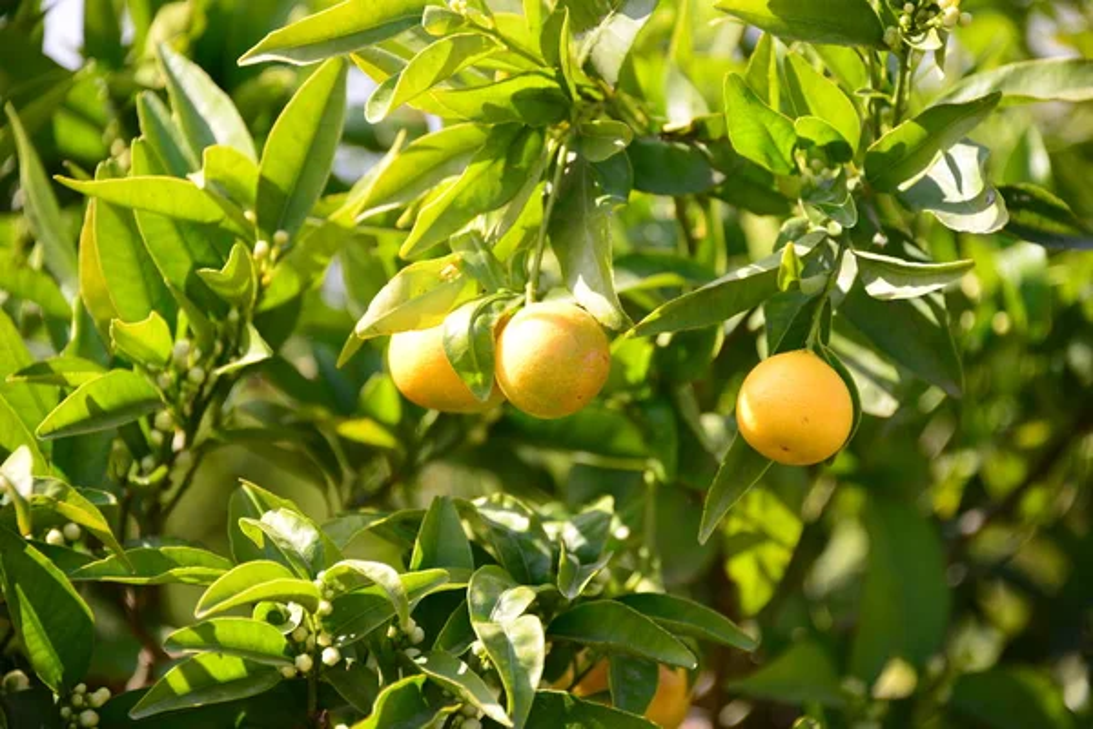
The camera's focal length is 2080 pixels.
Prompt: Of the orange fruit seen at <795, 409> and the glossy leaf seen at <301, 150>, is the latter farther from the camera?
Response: yes

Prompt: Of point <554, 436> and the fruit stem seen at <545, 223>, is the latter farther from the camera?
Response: no

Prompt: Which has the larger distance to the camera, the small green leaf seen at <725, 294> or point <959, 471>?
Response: point <959, 471>

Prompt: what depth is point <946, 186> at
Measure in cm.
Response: 78.2 centimetres

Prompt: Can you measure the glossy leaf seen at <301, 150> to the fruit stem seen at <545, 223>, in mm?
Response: 144 millimetres

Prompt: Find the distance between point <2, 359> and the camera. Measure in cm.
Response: 84.1 centimetres

